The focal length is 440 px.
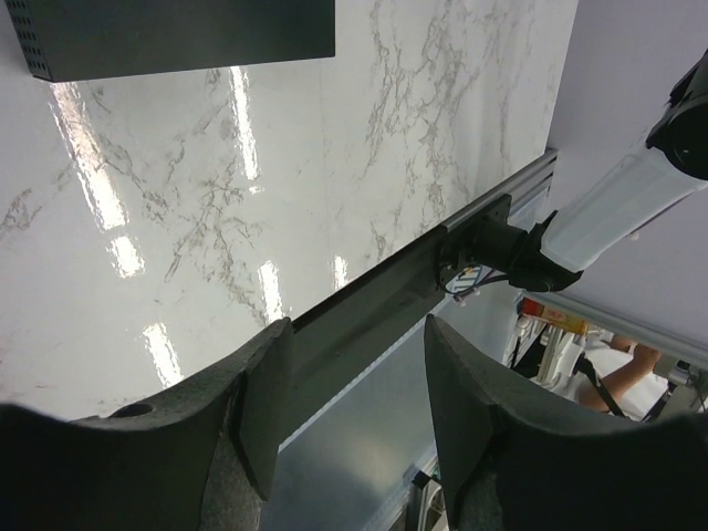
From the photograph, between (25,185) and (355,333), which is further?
(355,333)

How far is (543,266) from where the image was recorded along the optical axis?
504 millimetres

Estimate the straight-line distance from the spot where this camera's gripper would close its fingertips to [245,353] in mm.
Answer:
51

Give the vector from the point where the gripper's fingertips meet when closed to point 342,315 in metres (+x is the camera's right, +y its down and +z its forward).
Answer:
(-0.016, 0.028, 0.270)

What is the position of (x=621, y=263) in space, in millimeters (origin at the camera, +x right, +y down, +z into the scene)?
(479, -6, 791)

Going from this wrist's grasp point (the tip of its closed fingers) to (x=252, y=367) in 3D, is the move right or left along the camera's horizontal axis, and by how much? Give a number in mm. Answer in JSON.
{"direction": "left", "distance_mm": 22}

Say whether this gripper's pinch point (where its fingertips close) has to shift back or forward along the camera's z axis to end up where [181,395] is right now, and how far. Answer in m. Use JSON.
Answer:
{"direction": "back", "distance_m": 0.069}

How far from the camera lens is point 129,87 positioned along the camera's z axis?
20.8 centimetres

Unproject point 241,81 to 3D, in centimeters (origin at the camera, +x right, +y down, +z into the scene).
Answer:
(-7.0, -10.9, 25.2)

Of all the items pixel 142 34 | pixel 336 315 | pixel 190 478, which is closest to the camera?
pixel 190 478

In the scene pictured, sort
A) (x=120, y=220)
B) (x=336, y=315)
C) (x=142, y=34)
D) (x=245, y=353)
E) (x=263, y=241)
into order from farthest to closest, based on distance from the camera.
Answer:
(x=336, y=315), (x=263, y=241), (x=120, y=220), (x=142, y=34), (x=245, y=353)

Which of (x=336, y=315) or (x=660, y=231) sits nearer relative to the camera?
(x=336, y=315)

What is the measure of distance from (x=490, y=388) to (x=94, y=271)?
220mm

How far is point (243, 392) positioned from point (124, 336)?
201 mm

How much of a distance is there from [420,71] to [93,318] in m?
0.319

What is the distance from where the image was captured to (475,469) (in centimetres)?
8.3

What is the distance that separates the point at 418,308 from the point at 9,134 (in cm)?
43.9

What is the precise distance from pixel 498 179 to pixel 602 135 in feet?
0.826

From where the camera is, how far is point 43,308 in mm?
214

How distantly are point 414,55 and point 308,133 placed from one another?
13.3cm

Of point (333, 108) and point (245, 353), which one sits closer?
point (245, 353)

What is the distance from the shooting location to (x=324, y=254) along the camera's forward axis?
37.1cm

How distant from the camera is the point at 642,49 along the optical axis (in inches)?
24.76

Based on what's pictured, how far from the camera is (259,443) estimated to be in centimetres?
10.2

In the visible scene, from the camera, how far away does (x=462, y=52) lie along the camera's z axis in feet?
1.390

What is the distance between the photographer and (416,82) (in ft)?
1.259

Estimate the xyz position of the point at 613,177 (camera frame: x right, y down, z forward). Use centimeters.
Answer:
(21.8, -7.7, 37.0)
